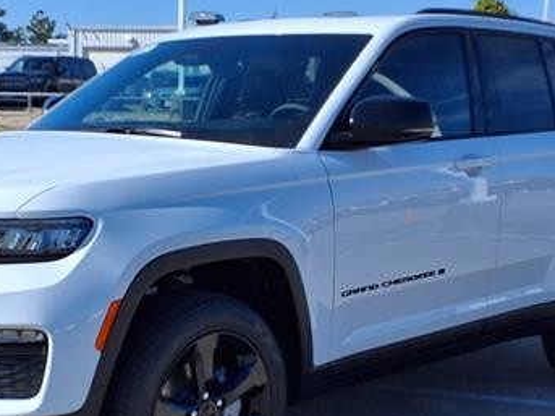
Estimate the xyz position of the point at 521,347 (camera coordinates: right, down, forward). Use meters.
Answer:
(1.53, 0.88, 6.46)

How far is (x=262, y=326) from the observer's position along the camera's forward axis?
3.63 m

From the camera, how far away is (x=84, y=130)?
4.41 meters

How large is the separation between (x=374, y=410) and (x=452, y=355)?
0.58 meters

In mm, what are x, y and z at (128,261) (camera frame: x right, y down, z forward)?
(-459, 164, 3098)

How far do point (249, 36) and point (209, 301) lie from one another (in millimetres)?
1628

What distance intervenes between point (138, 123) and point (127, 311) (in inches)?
54.5

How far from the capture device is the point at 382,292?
161 inches

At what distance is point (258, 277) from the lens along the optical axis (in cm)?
380

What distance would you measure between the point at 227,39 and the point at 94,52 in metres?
54.3

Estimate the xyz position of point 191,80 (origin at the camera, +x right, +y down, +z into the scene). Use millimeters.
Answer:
(-386, -572, 4570)

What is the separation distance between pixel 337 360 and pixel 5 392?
4.72 feet

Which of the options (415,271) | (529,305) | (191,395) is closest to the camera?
(191,395)

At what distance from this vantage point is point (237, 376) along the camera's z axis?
3610 mm

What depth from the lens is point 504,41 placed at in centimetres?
503

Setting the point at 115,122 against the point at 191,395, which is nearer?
the point at 191,395

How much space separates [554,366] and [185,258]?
10.1 feet

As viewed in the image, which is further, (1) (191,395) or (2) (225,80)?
(2) (225,80)

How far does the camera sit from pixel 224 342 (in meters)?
3.57

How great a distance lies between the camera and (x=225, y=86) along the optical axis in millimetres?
4427

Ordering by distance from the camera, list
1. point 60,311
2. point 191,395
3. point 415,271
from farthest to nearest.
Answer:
point 415,271
point 191,395
point 60,311

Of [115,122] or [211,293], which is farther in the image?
[115,122]

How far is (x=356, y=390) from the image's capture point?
17.5ft
